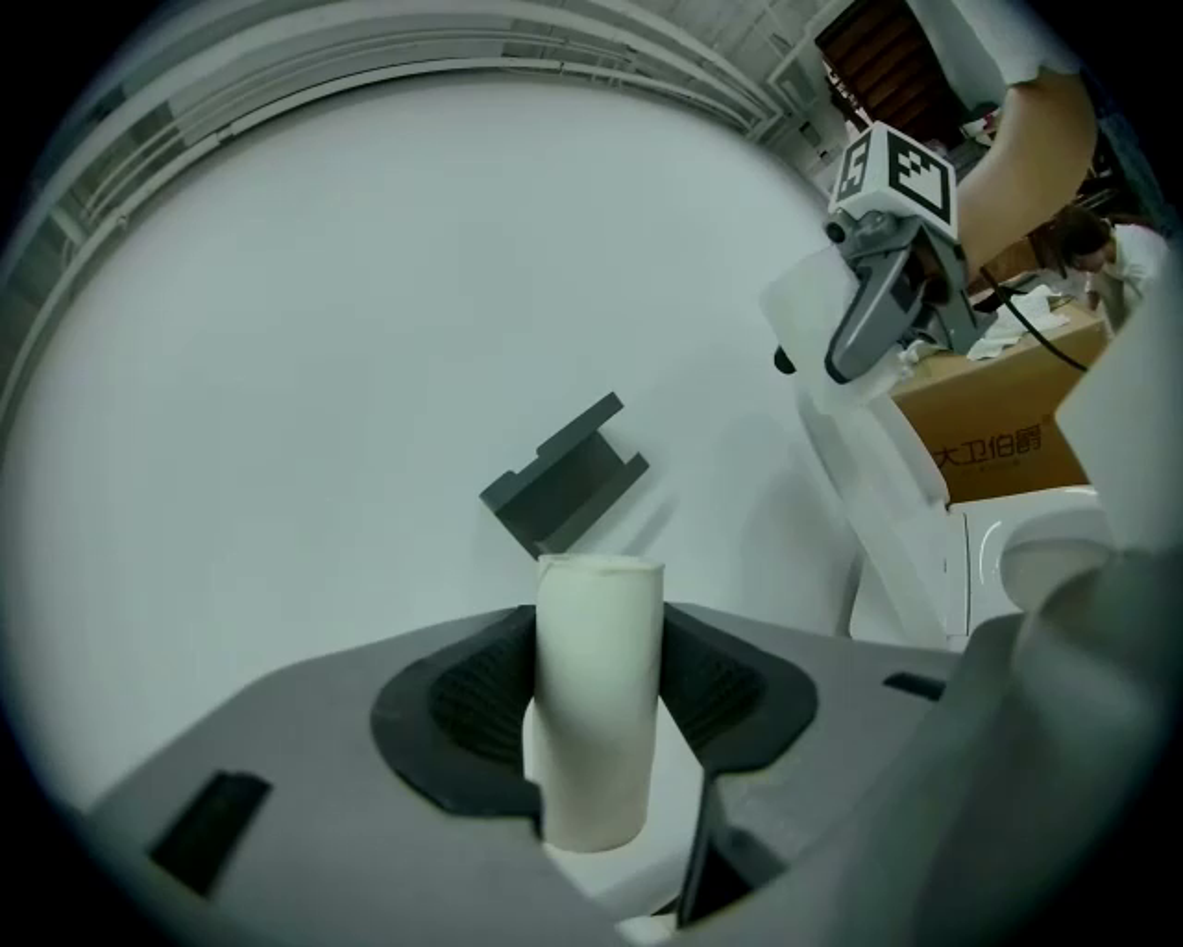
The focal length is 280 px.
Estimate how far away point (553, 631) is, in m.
0.097
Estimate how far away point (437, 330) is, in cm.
31.8
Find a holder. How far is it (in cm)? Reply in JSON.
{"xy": [564, 476], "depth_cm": 34.8}
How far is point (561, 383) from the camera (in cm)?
36.8
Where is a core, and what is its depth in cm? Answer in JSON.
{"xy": [596, 631], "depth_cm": 9.3}
